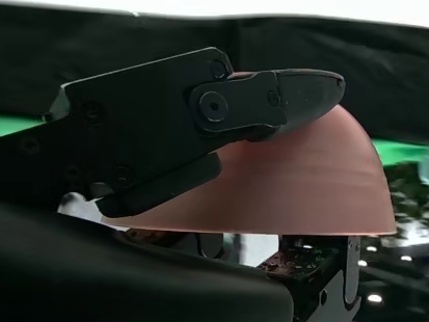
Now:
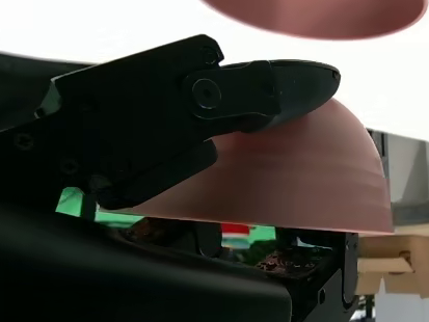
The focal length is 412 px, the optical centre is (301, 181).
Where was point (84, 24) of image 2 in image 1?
out of view
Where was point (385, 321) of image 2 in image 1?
out of view
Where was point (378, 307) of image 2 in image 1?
out of view
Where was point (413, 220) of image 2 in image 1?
out of view
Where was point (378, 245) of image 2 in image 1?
out of view
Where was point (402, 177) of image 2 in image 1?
out of view
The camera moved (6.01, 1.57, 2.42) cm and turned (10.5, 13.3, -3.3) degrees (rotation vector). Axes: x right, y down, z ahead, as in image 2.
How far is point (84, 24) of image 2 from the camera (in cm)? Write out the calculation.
Match in image 1: out of view, so can't triangulate
Estimated depth ≈ 36.6 cm
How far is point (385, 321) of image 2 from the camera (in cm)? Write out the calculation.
Match in image 1: out of view, so can't triangulate
Estimated depth ≈ 232.8 cm
